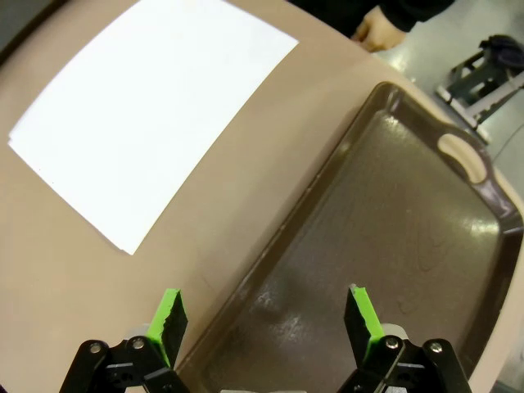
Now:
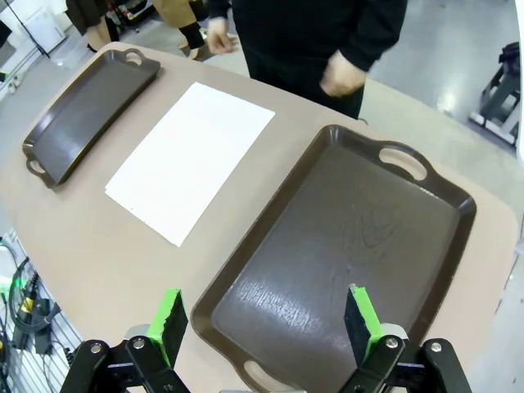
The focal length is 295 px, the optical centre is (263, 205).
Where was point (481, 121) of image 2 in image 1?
[447, 98]
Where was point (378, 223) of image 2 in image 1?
[435, 237]
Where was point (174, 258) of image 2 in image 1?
[125, 277]
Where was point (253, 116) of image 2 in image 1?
[263, 41]
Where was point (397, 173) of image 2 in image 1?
[453, 169]
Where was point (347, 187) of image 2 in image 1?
[402, 181]
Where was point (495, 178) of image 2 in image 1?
hidden
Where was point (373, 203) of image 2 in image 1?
[431, 208]
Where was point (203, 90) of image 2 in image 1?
out of view
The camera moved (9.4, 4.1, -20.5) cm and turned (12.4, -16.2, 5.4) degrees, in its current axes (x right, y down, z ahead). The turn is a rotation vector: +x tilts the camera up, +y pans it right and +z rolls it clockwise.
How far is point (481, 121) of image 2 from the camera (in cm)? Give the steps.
Match in image 1: (447, 98)
Lens distortion: too large to triangulate
Estimated depth ≈ 144.1 cm
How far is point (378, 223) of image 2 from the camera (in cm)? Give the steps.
Match in image 1: (435, 237)
Lens distortion: too large to triangulate
Estimated depth ≈ 41.5 cm
